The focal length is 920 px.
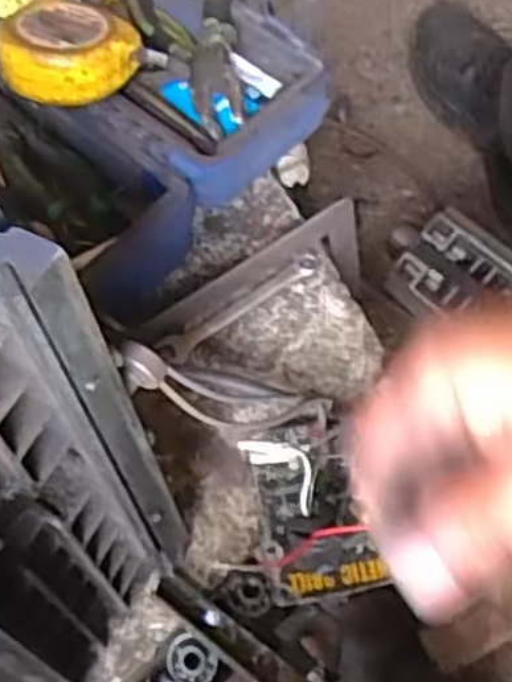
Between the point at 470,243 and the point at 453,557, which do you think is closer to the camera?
the point at 453,557

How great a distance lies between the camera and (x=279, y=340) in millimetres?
532

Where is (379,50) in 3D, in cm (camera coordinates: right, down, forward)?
(14.2, -33.5, 104.3)

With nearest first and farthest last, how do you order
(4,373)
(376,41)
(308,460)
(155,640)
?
(4,373) → (308,460) → (155,640) → (376,41)

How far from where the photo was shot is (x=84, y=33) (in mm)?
515

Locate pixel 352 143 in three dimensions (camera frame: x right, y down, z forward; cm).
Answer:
(10.3, -21.2, 97.4)

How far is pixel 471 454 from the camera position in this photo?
29.9 centimetres

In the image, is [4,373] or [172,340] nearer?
[4,373]

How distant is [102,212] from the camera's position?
540 mm

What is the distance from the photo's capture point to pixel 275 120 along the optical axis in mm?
524

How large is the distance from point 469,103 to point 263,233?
43.2cm

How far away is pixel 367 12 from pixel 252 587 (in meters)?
0.816

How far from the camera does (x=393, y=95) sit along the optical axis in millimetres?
1015

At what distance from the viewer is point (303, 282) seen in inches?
21.59

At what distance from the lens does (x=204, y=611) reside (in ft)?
1.483

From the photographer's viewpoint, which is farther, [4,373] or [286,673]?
[286,673]

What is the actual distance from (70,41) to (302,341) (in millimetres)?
216

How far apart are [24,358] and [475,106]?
724 millimetres

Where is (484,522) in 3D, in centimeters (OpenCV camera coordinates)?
(7.0, 5.5, 28.6)

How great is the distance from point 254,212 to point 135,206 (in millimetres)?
75

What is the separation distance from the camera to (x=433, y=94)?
3.144 feet

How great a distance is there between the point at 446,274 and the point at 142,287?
0.331 m

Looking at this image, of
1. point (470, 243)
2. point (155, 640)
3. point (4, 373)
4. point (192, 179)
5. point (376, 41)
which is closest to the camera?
point (4, 373)
